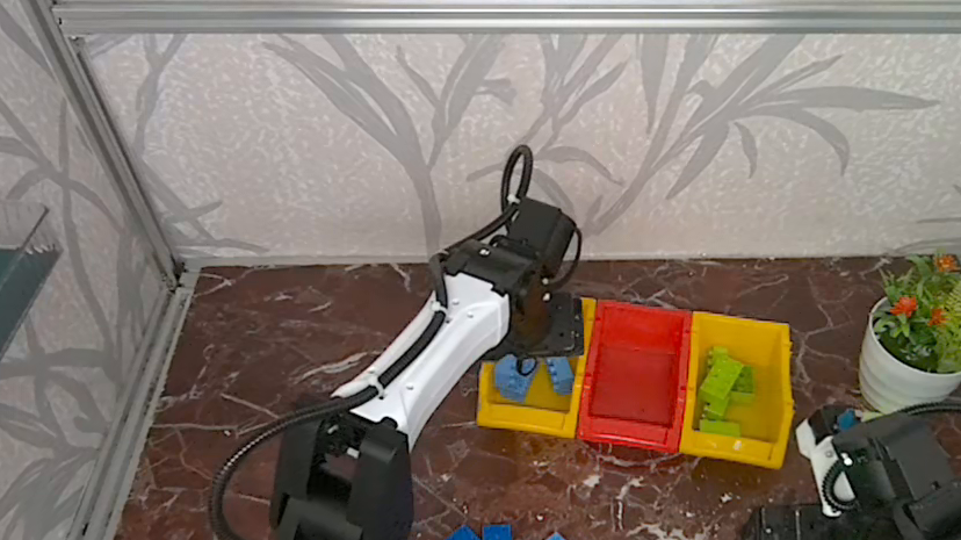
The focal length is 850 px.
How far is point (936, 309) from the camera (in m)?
0.969
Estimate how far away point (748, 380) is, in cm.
106.2
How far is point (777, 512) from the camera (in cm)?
70.6
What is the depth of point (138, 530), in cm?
96.9
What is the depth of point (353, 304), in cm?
118.8
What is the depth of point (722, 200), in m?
1.201
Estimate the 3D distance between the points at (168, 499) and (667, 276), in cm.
70.9
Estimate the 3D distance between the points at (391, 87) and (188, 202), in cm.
35.2
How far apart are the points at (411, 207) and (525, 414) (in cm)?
36.5
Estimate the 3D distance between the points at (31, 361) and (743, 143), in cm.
90.5
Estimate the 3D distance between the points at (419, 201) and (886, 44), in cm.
62.7
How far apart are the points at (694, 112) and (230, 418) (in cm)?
70.2
